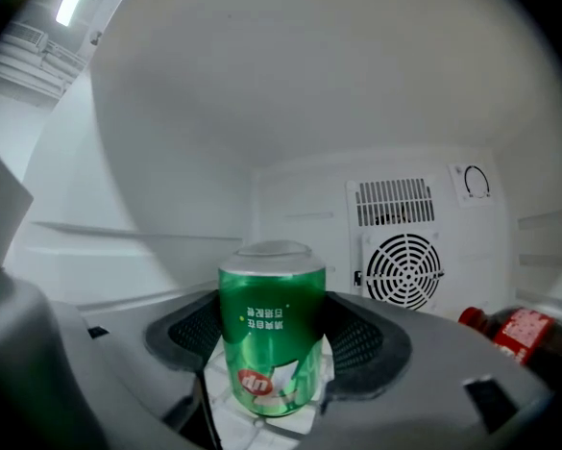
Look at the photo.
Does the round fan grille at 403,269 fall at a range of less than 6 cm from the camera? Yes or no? No
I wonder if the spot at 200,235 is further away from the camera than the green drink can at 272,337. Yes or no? Yes
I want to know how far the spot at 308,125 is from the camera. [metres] 0.106
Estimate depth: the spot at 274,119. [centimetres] 9.7
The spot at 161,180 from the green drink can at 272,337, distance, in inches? 4.6
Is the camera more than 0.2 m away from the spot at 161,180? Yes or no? No
